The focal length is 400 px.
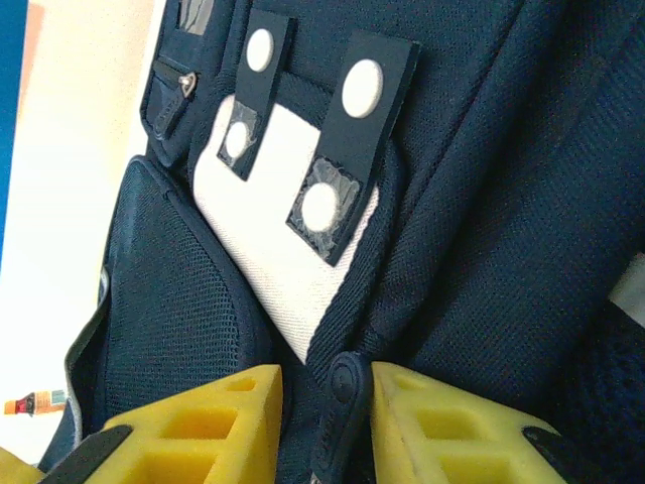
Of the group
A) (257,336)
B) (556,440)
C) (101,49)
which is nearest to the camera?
(556,440)

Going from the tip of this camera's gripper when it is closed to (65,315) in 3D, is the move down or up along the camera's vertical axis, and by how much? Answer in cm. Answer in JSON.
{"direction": "down", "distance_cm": 8.9}

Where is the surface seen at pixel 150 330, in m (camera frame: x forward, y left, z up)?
(0.175, 0.076, -0.039)

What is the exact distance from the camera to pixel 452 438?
0.233ft

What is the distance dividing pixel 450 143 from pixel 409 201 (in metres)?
0.014

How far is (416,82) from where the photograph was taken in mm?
87

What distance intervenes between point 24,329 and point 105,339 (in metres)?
0.558

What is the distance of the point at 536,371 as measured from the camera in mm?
68

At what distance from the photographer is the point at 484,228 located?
0.076m

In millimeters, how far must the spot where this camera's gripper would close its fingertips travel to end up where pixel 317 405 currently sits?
14

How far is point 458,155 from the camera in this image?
0.244 feet

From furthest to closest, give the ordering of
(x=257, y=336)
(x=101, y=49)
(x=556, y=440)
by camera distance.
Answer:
(x=101, y=49)
(x=257, y=336)
(x=556, y=440)

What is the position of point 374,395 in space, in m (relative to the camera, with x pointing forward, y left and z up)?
(0.082, -0.011, -0.032)

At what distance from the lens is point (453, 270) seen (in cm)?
8.0

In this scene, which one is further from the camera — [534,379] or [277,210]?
[277,210]

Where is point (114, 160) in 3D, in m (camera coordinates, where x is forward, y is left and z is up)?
(0.597, 0.313, 0.123)

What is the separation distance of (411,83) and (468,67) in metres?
0.014

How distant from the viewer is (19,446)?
70.4cm

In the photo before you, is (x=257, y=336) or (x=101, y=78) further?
(x=101, y=78)

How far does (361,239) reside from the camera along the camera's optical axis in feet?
0.299

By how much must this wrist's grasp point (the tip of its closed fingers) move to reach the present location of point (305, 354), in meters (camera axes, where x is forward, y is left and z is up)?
(0.009, 0.005, 0.004)

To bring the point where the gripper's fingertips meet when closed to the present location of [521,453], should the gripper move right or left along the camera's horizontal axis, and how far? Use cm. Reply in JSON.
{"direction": "right", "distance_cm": 2.8}

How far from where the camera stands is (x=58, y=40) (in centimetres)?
50.6

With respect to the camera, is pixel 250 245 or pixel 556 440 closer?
pixel 556 440

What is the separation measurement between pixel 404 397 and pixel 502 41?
0.068 metres

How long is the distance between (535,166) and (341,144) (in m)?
0.046

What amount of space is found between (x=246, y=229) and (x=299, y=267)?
3.4cm
